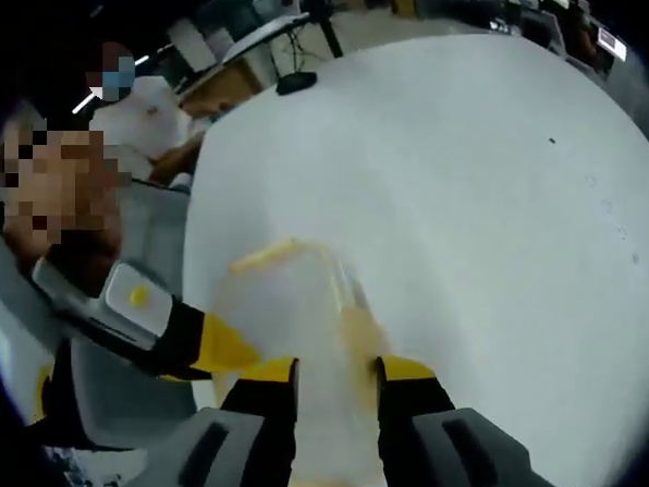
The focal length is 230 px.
Let me know the depth of the spot at pixel column 371, row 69. Measure in cm. 37.8 centimeters
The spot at pixel column 273, row 381 or the spot at pixel column 332, row 153, which one's closer? the spot at pixel column 273, row 381
What's the depth of the spot at pixel column 350, row 123 in this frame? Measure in cm. 30.9 centimeters
Determine the distance from the spot at pixel column 374, row 321 to the spot at pixel column 332, row 153. Measure in cm. 21.7 centimeters
Of the spot at pixel column 374, row 321 and the spot at pixel column 411, row 111, is the latter farther from the camera? yes
what depth is the spot at pixel column 387, row 370 at
Measure in cm. 8.4 centimeters
I want to know how far the spot at pixel column 350, row 123 is from the spot at pixel column 411, row 111. Measure in cm. 9.3 centimeters
